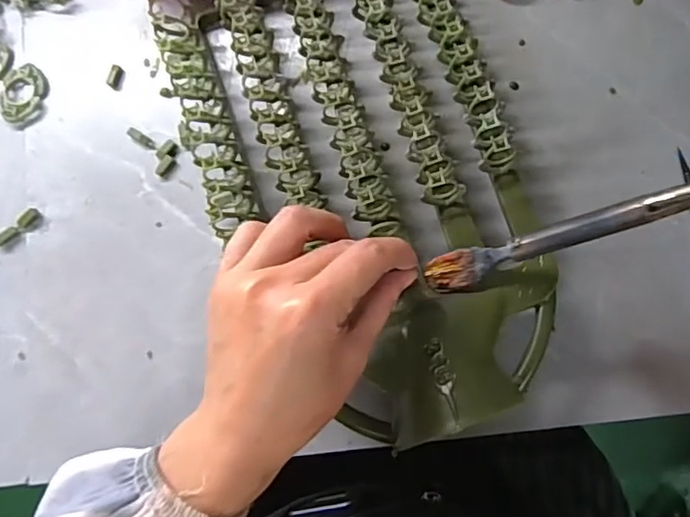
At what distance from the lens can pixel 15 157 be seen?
0.439m

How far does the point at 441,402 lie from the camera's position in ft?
0.974

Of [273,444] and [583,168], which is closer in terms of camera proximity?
[273,444]

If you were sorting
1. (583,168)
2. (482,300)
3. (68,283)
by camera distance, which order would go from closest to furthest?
(482,300) → (583,168) → (68,283)

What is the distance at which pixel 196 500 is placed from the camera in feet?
0.863

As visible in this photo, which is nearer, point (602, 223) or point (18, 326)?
point (602, 223)

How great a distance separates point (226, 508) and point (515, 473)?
10.65 inches

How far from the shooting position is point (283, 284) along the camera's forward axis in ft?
0.860

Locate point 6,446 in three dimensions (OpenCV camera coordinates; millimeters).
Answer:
(-212, 123, 415)

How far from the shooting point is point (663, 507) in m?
0.962

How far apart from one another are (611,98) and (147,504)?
1.224 ft

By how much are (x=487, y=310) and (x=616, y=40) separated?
233 millimetres

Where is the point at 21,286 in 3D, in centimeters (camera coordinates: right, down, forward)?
(-20.9, 1.9, 42.8)

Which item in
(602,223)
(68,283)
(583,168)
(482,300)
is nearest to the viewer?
(602,223)

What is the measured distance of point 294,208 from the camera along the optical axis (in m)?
0.292

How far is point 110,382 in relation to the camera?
1.329 ft

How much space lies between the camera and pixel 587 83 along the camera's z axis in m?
0.380

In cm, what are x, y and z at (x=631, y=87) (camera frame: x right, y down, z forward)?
(21.0, -12.4, 37.4)

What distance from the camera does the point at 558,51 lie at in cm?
38.7

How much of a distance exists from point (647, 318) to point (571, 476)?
6.58 inches

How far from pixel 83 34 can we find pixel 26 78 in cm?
4.9

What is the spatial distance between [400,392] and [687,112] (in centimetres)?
28.5
